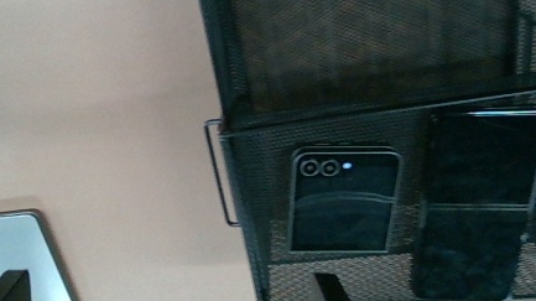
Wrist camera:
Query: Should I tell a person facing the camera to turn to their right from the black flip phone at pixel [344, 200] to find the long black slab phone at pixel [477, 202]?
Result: no
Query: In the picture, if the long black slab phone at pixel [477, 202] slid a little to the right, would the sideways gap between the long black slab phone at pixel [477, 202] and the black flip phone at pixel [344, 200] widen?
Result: yes
